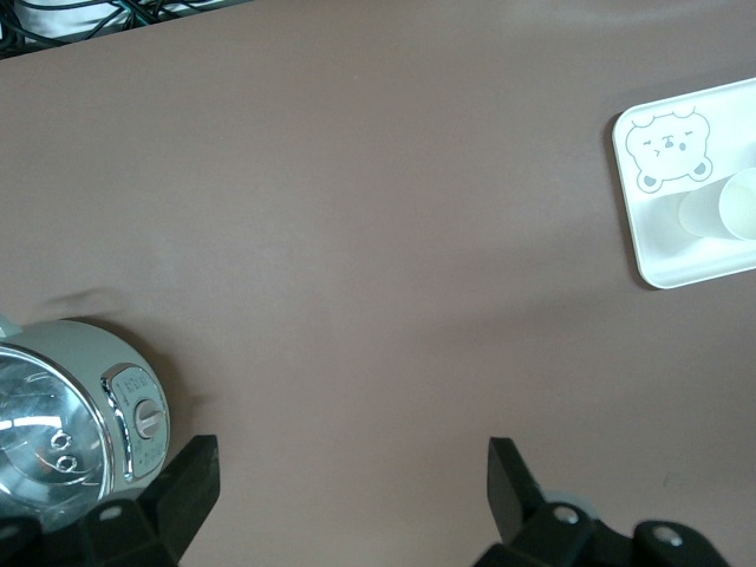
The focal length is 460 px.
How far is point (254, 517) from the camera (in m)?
0.575
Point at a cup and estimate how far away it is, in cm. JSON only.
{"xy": [721, 209], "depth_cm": 46.6}
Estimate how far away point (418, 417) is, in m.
0.567
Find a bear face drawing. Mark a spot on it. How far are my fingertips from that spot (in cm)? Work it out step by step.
Where the fingertips would meet: at (353, 461), depth ≈ 16.4 cm
Bear face drawing: at (667, 148), depth ≈ 54.4 cm
Forward = object depth − fingertip depth = 54.4 − 16.4 = 38.0 cm
Right of the fingertips ≈ 35.4 cm
Down from the fingertips ≈ -23.1 cm
Total distance = √(forward² + right² + down²) = √(38.0² + 35.4² + (-23.1)²) = 56.8 cm
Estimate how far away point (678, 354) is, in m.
0.564
